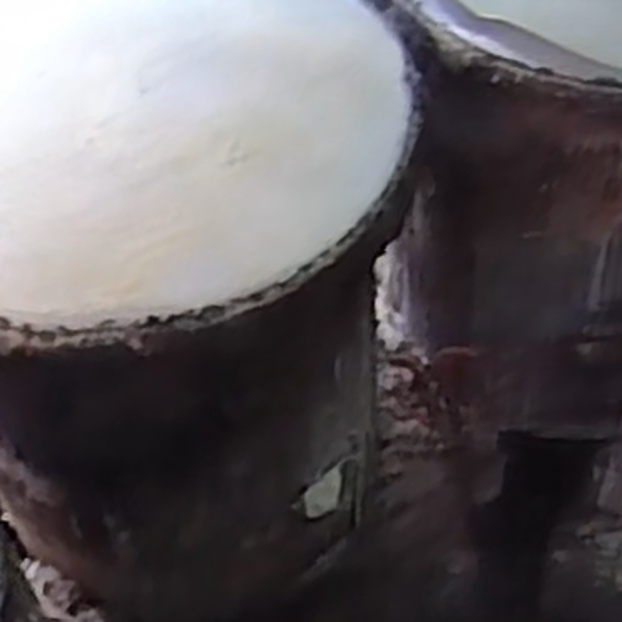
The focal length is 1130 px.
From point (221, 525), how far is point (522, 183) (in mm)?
365

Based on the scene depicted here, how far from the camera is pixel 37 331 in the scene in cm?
67.4

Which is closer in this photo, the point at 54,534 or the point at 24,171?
the point at 24,171

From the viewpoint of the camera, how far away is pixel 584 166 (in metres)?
0.862

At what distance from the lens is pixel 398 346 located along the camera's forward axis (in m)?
1.194

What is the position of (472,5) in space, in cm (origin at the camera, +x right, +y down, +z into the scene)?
(12.3, -23.2, 84.2)

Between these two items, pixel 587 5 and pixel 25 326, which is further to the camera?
pixel 587 5

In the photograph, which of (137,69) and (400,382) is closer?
(137,69)

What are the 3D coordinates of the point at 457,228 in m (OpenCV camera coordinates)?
(0.127, -0.072, 0.975)

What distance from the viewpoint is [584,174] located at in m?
0.869

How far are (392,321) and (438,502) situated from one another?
0.193m

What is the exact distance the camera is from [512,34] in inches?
31.91

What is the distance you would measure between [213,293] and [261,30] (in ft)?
0.729

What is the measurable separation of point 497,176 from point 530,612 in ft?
2.241

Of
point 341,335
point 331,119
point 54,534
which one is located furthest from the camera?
point 54,534

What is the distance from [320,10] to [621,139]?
245 mm

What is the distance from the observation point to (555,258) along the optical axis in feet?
3.107

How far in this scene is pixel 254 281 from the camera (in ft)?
2.238

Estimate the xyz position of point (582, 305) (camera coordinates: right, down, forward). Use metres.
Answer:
(0.239, -0.005, 0.991)

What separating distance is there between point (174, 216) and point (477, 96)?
27.6cm

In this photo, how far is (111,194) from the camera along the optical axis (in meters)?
0.727

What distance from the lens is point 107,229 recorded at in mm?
710

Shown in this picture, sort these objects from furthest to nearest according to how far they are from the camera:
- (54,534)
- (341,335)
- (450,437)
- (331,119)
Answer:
(450,437) → (54,534) → (341,335) → (331,119)
